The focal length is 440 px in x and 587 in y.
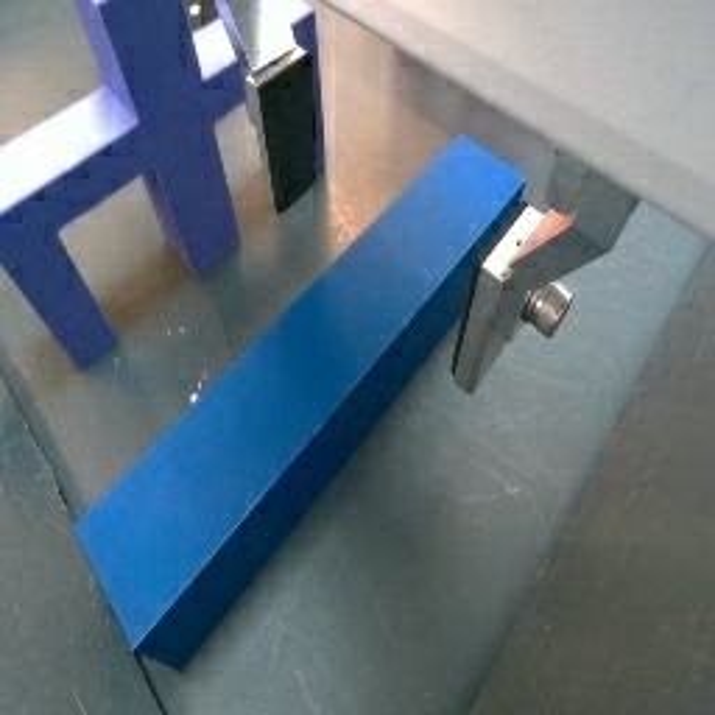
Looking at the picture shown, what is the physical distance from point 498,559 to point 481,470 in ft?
0.087

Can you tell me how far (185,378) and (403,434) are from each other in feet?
0.326

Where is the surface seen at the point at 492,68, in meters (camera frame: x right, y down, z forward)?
(0.022, -0.033, 0.066)

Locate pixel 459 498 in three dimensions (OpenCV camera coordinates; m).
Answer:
(0.043, 0.041, 0.170)

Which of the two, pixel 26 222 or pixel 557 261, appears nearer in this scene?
pixel 557 261

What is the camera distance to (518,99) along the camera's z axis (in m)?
0.065

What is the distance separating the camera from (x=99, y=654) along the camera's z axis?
13.8 cm

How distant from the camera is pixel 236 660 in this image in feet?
0.483

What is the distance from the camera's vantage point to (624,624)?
0.120 meters

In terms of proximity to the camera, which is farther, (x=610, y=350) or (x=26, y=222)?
(x=610, y=350)

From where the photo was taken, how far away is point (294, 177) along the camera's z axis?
0.158 metres

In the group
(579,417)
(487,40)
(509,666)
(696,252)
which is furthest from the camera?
(696,252)

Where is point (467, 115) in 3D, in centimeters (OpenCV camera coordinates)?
(7.6, -11.6, 27.7)

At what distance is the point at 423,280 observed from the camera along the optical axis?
17.0 centimetres

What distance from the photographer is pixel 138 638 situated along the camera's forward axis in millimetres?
117

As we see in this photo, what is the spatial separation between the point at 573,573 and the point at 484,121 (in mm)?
213

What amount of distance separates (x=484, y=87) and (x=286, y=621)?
0.455ft

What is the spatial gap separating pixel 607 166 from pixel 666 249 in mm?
208

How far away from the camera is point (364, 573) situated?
158 millimetres

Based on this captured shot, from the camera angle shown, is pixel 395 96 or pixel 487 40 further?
pixel 395 96

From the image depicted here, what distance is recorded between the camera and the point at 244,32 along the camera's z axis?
131mm

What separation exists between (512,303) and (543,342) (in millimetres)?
103

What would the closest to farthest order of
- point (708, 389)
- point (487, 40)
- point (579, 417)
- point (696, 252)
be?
point (487, 40), point (708, 389), point (579, 417), point (696, 252)
